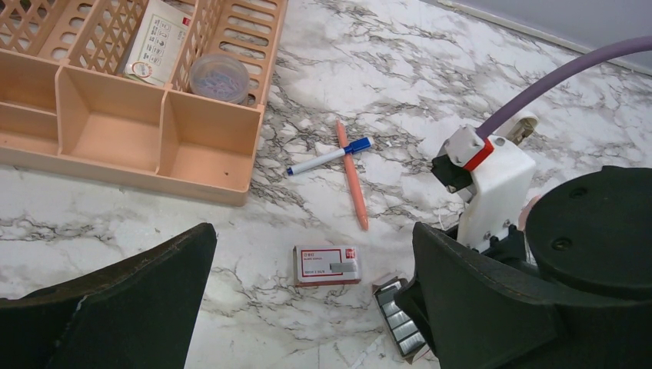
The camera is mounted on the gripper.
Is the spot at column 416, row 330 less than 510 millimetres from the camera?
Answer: yes
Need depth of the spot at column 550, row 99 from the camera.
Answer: 566 millimetres
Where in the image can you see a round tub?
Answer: column 219, row 77
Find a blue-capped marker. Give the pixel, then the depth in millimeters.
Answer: column 327, row 157, 389 millimetres
